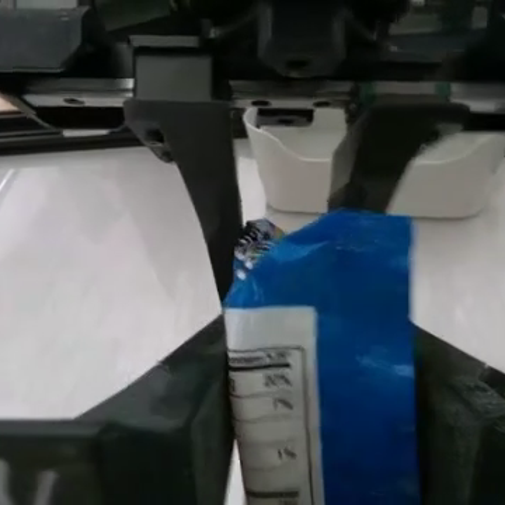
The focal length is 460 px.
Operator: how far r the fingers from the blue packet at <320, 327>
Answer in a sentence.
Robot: The gap between the jaw tips and the blue packet at <320, 327> is about 34 mm.
